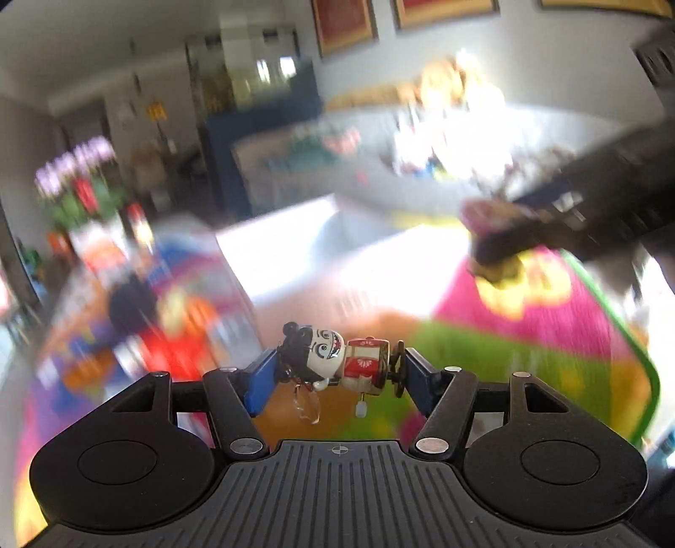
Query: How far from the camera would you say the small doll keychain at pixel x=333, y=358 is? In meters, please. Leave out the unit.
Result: 0.134
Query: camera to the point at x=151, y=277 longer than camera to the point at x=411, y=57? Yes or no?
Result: no
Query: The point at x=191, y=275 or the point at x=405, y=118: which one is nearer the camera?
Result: point at x=191, y=275
